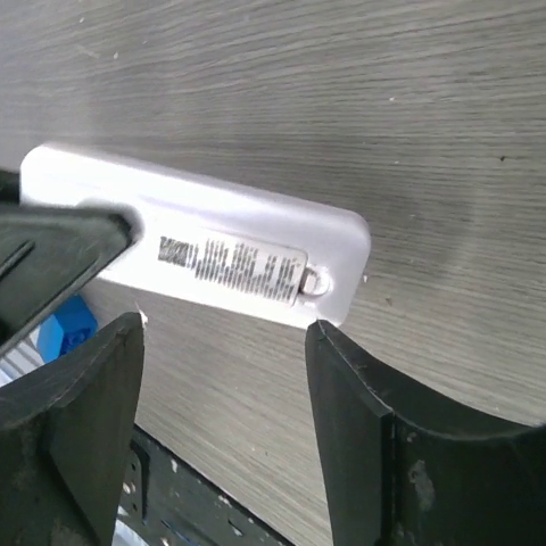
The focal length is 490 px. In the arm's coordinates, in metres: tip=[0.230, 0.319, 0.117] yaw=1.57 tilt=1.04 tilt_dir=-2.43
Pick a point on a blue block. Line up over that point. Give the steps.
Blue block: at (68, 327)
Where the gripper would land: (323, 305)
Error right in the picture ≈ -0.284 m
Error up in the picture ≈ -0.073 m
Picture right, in the arm's axes = (cos(yaw), sin(yaw)) = (cos(1.57), sin(1.57)) = (0.001, 1.000)
Picture up, in the arm's axes = (-sin(yaw), cos(yaw)) = (-1.000, 0.001)
Move = error right · picture right + error up · picture up = -0.284 · (0.001, 1.000) + (-0.073) · (-1.000, 0.001) = (0.073, -0.284) m
Target = tip + move = (0.230, 0.319) + (0.073, -0.284) = (0.303, 0.035) m
Distance to move = √(0.073² + (-0.284)²) = 0.293 m
Already lined up (within 0.02 m)? 0.293 ≥ 0.02, so no
